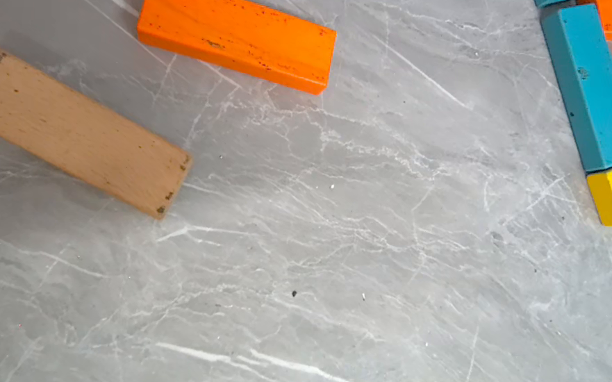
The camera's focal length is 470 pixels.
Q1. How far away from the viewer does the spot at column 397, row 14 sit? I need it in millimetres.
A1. Depth: 249 millimetres.

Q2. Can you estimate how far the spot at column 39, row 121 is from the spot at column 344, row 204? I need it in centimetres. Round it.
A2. Somewhere around 14 centimetres.

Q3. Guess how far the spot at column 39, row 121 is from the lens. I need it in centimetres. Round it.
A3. Around 19 centimetres.

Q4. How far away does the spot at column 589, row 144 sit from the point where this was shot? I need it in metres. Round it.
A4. Its depth is about 0.27 metres.

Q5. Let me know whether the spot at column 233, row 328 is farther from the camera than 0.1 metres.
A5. yes

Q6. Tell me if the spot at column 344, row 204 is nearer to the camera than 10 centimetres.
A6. no

